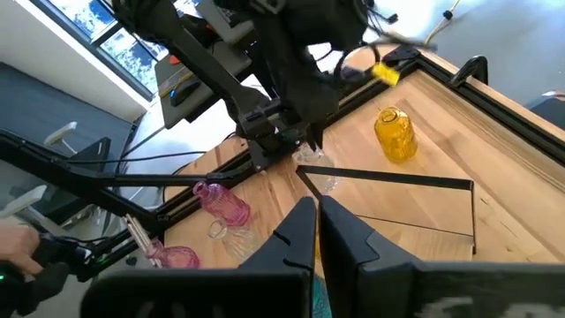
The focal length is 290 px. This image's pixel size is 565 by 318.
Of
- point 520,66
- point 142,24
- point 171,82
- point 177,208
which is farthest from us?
point 520,66

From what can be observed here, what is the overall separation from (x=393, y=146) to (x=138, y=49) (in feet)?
11.999

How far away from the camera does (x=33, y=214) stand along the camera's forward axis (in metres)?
1.588

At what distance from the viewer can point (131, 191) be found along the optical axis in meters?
0.681

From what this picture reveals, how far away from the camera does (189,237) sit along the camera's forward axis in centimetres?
67.6

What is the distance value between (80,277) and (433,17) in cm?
252.0

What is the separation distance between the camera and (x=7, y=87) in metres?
2.480

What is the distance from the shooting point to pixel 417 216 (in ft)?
1.479

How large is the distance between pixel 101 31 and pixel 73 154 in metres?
1.752

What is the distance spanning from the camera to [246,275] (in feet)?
0.116

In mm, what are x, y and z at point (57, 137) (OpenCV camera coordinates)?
(-1573, -153, 1946)

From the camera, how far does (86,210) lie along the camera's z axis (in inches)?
71.67

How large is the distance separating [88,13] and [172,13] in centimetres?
340.2

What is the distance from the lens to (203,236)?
0.655 m

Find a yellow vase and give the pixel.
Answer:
(395,134)

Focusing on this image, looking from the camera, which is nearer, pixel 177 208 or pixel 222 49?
pixel 177 208

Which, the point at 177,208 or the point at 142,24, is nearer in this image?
the point at 142,24

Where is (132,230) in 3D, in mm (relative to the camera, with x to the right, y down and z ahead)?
(-358, 164, 660)
